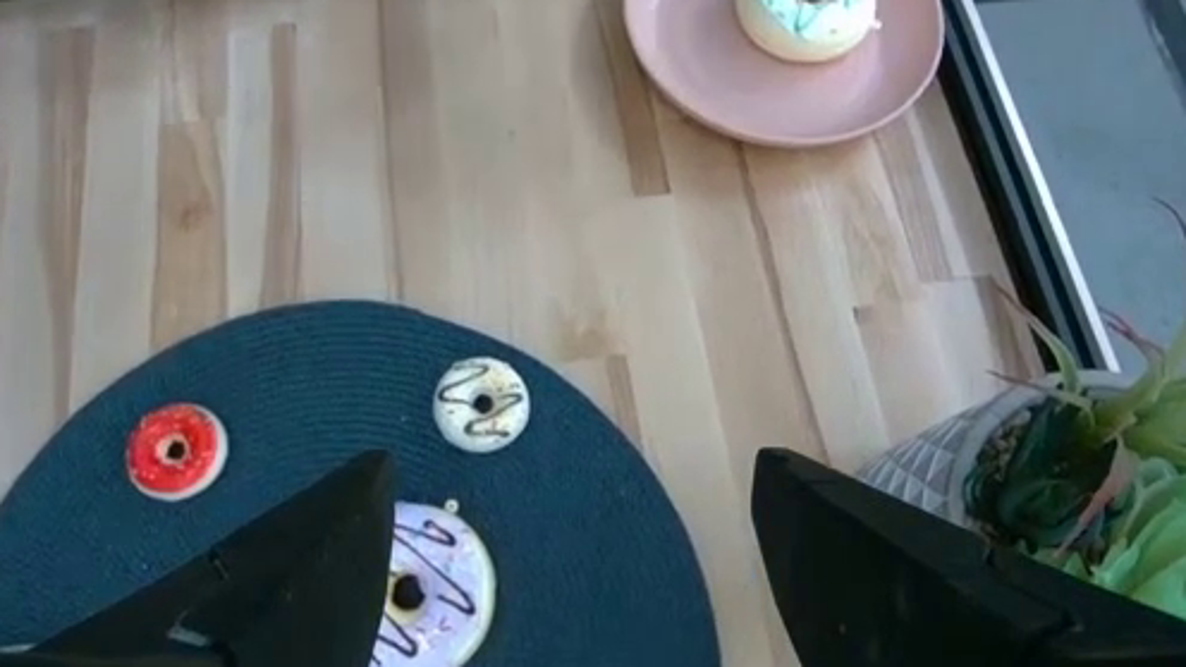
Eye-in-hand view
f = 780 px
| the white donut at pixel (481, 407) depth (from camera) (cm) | 40.2 |
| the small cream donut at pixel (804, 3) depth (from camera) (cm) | 45.2 |
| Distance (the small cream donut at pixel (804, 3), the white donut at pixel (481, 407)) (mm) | 302 |
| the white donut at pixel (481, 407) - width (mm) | 49 |
